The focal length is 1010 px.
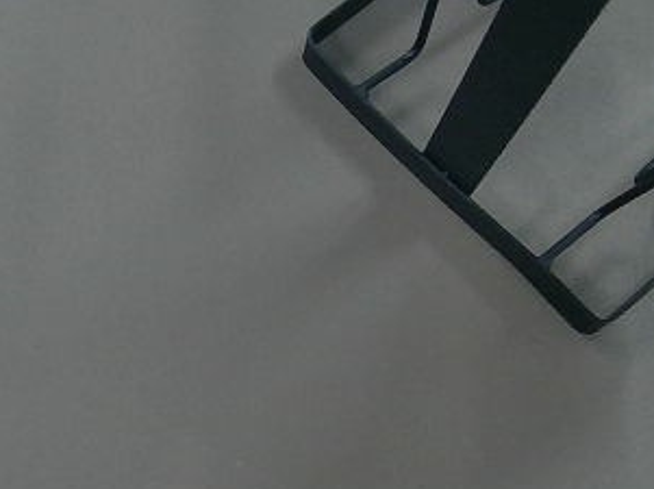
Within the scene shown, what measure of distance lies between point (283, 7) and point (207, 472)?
0.159 meters

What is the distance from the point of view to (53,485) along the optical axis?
0.290 m

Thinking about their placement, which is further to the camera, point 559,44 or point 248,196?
point 248,196

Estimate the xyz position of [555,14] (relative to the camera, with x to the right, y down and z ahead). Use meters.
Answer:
(0.049, -0.049, 0.230)

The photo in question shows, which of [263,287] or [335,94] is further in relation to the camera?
[335,94]

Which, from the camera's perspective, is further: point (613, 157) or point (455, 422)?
point (613, 157)

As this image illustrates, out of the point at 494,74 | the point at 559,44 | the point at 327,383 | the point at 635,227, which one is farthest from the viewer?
the point at 635,227

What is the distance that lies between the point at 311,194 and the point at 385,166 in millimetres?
26

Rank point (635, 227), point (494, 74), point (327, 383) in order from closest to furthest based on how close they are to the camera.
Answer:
point (494, 74) → point (327, 383) → point (635, 227)

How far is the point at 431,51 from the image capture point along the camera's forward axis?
35.0 centimetres

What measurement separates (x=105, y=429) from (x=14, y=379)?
0.032 metres

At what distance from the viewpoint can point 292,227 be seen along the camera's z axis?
326mm

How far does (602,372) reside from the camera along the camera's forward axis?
32.4cm

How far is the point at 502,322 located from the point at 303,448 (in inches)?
2.95

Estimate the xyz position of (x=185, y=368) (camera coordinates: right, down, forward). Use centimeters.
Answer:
(-4.3, 3.8, 30.7)

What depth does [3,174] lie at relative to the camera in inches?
12.54

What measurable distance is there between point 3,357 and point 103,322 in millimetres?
32

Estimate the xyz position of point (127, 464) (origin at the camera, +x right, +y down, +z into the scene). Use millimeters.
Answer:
(-60, 66, 295)

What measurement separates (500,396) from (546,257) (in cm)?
4.6

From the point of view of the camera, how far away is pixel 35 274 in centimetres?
31.0

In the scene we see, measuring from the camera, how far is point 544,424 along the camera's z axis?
316 mm

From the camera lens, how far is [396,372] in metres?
0.315

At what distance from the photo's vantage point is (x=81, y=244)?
0.315 m
